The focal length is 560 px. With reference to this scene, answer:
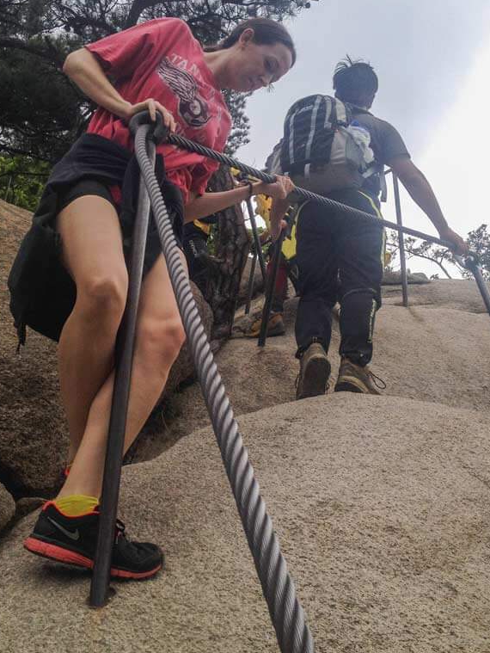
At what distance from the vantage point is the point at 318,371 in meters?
2.91

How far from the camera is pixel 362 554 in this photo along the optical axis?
1509 millimetres

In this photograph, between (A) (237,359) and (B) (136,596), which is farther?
(A) (237,359)

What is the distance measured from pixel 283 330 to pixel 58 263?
358cm

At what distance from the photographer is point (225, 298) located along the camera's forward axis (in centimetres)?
522

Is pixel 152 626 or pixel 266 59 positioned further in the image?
pixel 266 59

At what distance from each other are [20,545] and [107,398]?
0.57 m

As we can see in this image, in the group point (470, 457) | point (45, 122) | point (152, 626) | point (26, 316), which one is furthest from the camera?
point (45, 122)

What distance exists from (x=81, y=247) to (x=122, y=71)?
796 millimetres

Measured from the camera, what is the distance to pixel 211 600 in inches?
51.2

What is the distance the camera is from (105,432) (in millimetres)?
1496

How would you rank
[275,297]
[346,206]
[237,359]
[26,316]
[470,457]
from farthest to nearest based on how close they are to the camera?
[275,297]
[237,359]
[346,206]
[470,457]
[26,316]

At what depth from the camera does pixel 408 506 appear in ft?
5.80

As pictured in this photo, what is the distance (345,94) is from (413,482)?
266 centimetres

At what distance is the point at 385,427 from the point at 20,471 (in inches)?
59.0

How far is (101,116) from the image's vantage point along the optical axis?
192cm

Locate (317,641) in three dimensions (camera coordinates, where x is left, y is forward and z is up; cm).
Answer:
(-15, 118, -66)

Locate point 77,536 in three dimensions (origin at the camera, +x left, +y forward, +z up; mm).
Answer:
(406, 1373, -509)

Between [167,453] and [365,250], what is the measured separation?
59.8 inches

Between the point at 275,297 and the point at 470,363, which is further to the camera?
the point at 275,297

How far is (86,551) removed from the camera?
4.49 ft

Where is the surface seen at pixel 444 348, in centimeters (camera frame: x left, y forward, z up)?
(-165, 464, -18)

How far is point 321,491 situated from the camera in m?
1.84
